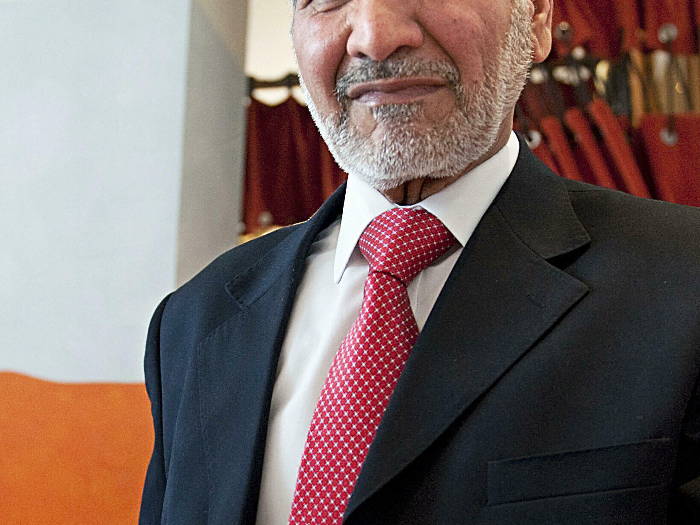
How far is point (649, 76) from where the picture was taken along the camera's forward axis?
294cm

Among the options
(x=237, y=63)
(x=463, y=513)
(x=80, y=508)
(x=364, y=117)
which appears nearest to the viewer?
(x=463, y=513)

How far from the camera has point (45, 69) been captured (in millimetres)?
2749

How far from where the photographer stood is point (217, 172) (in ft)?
9.77

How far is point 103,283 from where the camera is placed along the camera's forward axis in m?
2.67

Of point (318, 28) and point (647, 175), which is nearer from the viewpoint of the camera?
point (318, 28)

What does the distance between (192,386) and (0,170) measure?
5.88 ft

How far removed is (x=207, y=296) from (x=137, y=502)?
4.95 feet

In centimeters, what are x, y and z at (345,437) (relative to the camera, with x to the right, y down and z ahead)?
(0, 14, 95)

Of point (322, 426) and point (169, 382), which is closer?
point (322, 426)

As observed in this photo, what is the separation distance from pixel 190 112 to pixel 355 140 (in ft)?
5.67

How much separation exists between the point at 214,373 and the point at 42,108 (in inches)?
70.9

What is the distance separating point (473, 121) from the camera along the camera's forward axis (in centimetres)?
104

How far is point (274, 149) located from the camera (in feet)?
11.1

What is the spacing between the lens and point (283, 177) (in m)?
3.35

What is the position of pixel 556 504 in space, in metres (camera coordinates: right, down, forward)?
(0.15, 0.18, 0.87)

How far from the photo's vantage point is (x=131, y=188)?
2.68m

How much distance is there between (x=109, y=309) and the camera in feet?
8.73

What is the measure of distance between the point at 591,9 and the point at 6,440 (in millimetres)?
1763

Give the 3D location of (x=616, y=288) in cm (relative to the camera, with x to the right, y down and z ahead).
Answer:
(22, 2, 96)

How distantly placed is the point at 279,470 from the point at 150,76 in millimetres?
1838

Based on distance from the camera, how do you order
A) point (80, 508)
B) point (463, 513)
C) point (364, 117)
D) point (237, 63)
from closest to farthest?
point (463, 513)
point (364, 117)
point (80, 508)
point (237, 63)

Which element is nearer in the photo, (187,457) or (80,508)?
(187,457)
